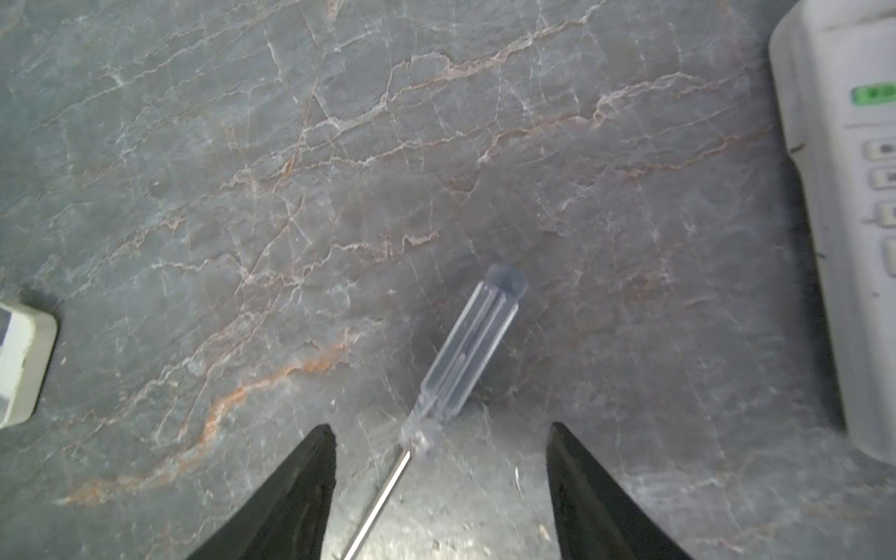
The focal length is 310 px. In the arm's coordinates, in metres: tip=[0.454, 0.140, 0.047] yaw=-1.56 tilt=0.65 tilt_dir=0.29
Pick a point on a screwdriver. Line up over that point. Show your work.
Screwdriver: at (465, 349)
Spot straight below the gripper: (452, 417)
Offset right in the picture: about 0.006 m
Offset up in the picture: about 0.025 m
Picture right, in the arm's axes = (cos(yaw), sin(yaw)) = (cos(-1.56), sin(-1.56)) = (0.011, -1.000)
Picture up, in the arm's axes = (-sin(yaw), cos(yaw)) = (1.000, 0.011)
Move = offset right * picture right + offset up * picture up = 0.006 * (0.011, -1.000) + 0.025 * (1.000, 0.011) = (0.025, -0.006) m
Target = tip + move = (0.454, 0.140) + (0.025, -0.006) = (0.479, 0.134) m
Length of the move = sqrt(0.025^2 + (-0.006)^2) = 0.026 m
Lined up to begin with (within 0.02 m)? 0.026 >= 0.02, so no
